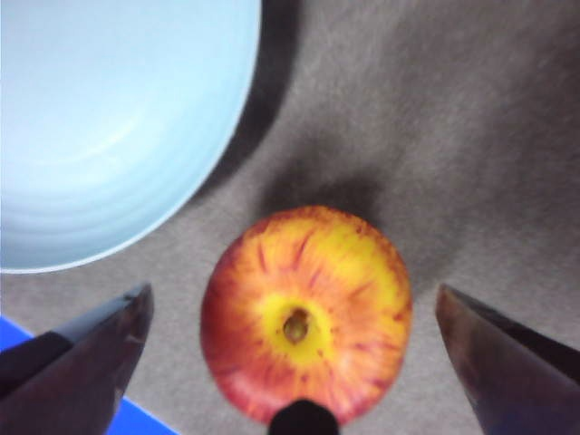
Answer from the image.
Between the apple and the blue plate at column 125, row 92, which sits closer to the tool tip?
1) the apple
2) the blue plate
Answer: 1) the apple
